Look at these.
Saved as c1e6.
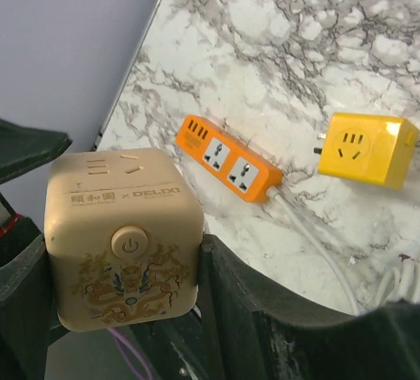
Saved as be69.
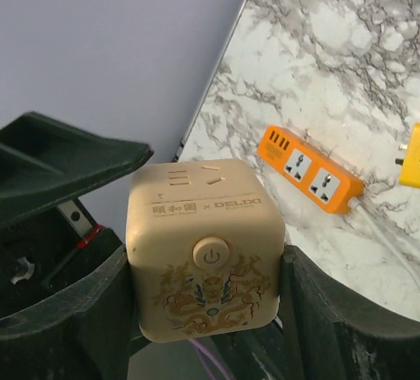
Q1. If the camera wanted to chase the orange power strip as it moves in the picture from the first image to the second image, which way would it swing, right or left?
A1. right

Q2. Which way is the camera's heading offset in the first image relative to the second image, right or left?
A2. right

